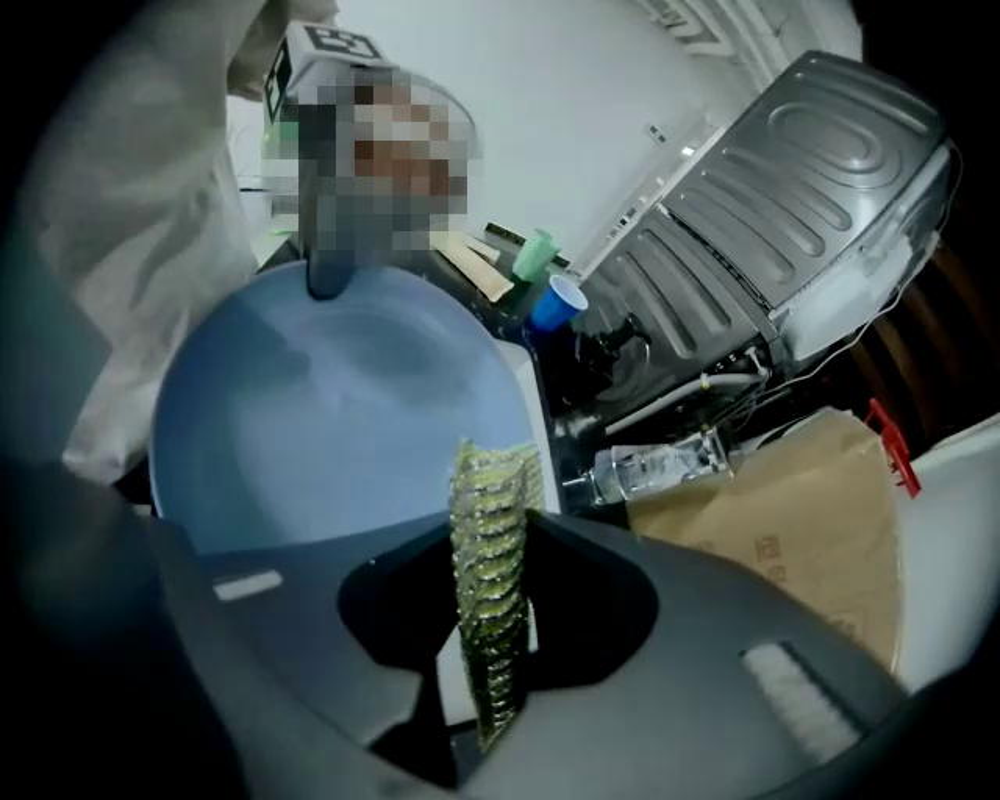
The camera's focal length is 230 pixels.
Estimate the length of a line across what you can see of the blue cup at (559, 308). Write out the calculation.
Real size ~ 8.8 cm
Edges: (547, 332), (572, 285)
Size in pixels = sqrt((572 - 547)**2 + (332 - 285)**2) = 53 px
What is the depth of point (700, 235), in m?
0.404
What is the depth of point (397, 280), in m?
0.154
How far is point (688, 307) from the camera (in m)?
0.444
